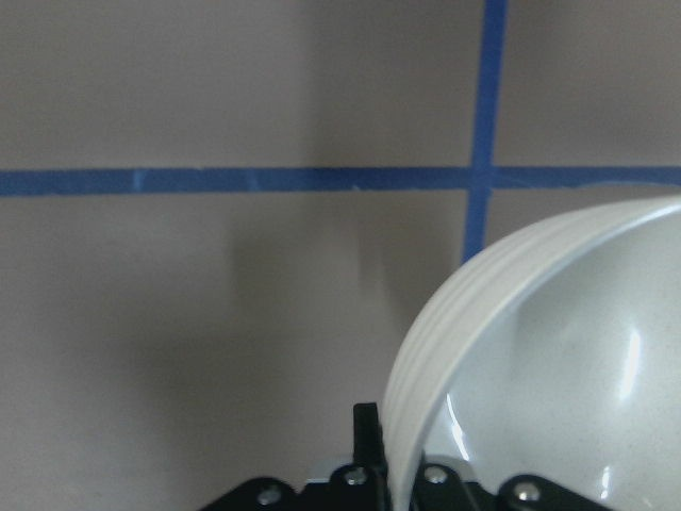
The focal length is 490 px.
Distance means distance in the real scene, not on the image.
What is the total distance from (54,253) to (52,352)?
41 millimetres

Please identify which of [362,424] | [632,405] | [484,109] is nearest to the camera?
[362,424]

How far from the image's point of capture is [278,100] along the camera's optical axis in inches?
7.63

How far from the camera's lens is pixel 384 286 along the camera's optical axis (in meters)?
0.22

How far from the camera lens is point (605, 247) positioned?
17.4 centimetres

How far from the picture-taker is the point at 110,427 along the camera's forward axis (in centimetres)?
21.1

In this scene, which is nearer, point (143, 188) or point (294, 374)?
point (143, 188)

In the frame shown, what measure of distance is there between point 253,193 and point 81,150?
0.07 metres

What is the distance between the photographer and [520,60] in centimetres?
21.0

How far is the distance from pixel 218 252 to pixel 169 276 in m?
0.02

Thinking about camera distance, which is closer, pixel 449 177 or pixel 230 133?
pixel 230 133

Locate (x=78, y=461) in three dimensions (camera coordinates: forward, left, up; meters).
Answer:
(0.212, 0.114, -0.088)

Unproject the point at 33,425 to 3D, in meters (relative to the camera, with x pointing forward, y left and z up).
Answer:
(0.204, 0.129, -0.070)

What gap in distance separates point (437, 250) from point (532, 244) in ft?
0.28

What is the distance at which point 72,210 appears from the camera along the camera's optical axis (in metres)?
0.19

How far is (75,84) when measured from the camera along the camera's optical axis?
0.18 metres

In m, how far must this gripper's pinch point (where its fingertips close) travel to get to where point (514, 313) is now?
0.07

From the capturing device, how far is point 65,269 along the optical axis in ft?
0.63

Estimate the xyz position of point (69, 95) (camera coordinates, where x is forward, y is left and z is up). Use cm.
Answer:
(18.0, 10.0, 5.9)

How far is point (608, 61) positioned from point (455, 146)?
0.08 m

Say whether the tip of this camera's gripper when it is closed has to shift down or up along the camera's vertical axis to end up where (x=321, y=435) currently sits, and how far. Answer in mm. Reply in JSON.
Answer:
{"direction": "down", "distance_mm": 26}

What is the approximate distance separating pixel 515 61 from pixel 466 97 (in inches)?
1.04

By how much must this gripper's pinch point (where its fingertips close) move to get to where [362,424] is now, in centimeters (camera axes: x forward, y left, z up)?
(-1.7, 0.7, 0.9)

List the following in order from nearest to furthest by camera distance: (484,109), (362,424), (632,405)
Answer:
(362,424), (632,405), (484,109)

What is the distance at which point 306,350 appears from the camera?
22.0cm

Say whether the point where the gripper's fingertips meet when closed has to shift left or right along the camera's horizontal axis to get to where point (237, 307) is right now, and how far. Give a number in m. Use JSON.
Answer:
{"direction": "left", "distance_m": 0.057}

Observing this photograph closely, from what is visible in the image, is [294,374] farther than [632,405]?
Yes
